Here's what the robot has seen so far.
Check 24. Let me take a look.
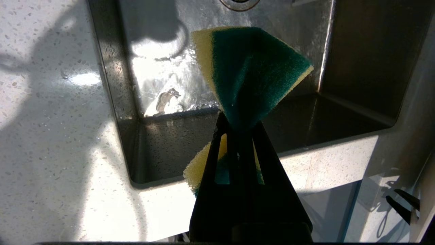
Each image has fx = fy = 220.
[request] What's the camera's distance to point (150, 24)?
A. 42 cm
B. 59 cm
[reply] A.
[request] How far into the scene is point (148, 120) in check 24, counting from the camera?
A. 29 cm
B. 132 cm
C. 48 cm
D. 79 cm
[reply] C.
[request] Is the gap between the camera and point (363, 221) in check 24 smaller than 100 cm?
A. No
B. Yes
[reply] B.
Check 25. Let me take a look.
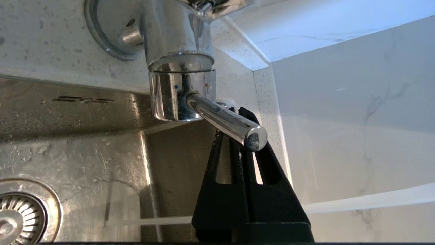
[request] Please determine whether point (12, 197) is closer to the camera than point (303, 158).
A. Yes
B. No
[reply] A.
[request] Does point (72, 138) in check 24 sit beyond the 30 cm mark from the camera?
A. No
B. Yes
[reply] A.
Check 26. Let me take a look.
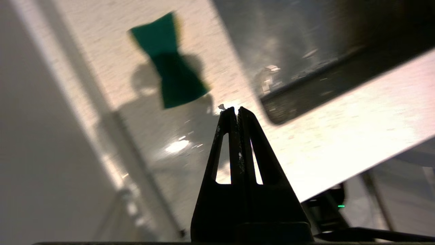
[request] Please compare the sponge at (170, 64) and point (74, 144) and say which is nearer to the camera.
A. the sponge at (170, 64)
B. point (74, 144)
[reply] B.
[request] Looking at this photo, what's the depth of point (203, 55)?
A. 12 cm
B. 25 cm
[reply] B.
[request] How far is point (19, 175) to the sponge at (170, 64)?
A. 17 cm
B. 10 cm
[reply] A.
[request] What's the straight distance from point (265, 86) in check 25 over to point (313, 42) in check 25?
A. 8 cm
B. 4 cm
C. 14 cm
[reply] C.
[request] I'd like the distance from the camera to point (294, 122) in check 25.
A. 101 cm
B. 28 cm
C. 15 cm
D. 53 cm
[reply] D.
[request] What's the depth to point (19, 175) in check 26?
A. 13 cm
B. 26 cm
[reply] A.
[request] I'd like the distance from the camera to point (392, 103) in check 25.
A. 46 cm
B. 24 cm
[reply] A.
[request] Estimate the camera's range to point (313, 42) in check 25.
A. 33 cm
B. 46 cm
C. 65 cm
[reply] B.
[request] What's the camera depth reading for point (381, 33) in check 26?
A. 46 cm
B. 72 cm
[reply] A.
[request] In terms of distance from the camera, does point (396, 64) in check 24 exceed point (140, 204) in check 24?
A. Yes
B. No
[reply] A.
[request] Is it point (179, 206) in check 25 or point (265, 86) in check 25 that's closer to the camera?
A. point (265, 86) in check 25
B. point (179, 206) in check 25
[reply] B.
